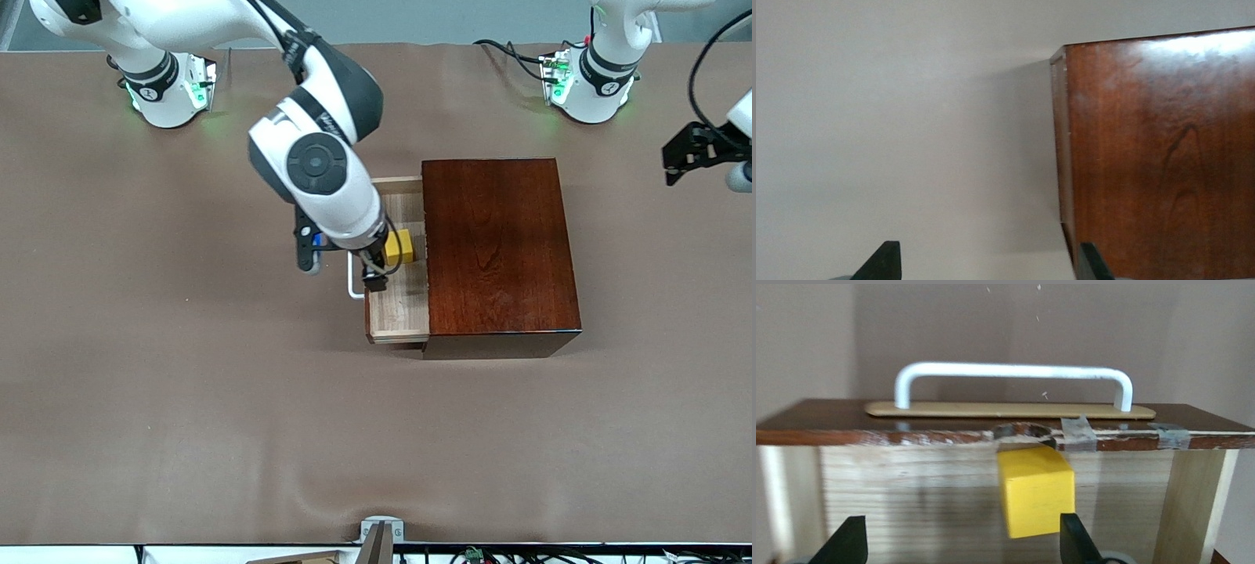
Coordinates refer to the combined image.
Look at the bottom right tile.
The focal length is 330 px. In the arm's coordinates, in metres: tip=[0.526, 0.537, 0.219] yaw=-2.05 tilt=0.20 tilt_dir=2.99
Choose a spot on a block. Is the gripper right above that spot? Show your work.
Block: at (1035, 490)
Spot straight below the gripper: (961, 394)
Offset right in the image ≈ 0.045 m
Offset up in the image ≈ -0.013 m
Image right, in the arm's axes = (cos(yaw), sin(yaw)) = (cos(-2.05), sin(-2.05)) = (-0.461, -0.887)
Image up, in the arm's axes = (-sin(yaw), cos(yaw)) = (0.887, -0.461)
Move = offset right × image right + offset up × image up = 0.045 × (-0.461, -0.887) + (-0.013) × (0.887, -0.461) = (-0.032, -0.034) m
Target = tip + move = (0.526, 0.537) + (-0.032, -0.034) = (0.494, 0.503) m
Distance to move = √((-0.032)² + (-0.034)²) = 0.047 m
Lined up (within 0.02 m)? 0.047 ≥ 0.02, so no
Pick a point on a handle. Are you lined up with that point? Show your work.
Handle: at (1014, 373)
Spot straight below the gripper: (961, 394)
Offset right in the image ≈ 0.035 m
Offset up in the image ≈ 0.058 m
Image right, in the arm's axes = (cos(yaw), sin(yaw)) = (cos(-2.05), sin(-2.05)) = (-0.461, -0.887)
Image up, in the arm's axes = (-sin(yaw), cos(yaw)) = (0.887, -0.461)
Move = offset right × image right + offset up × image up = 0.035 × (-0.461, -0.887) + 0.058 × (0.887, -0.461) = (0.035, -0.058) m
Target = tip + move = (0.526, 0.537) + (0.035, -0.058) = (0.561, 0.479) m
Distance to move = √(0.035² + (-0.058)²) = 0.068 m
Lined up (within 0.02 m)? 0.068 ≥ 0.02, so no
